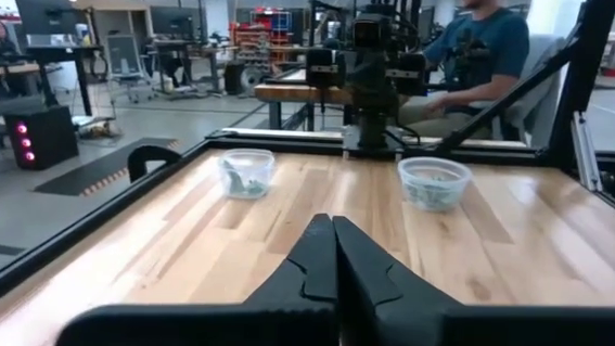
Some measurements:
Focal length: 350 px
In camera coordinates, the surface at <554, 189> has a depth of 0.60 metres.
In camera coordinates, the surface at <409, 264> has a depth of 0.40 metres.
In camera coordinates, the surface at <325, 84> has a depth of 0.59 metres.
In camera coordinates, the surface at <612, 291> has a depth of 0.36 metres.
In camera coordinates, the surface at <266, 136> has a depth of 0.85 metres.
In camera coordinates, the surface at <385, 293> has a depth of 0.06 metres.
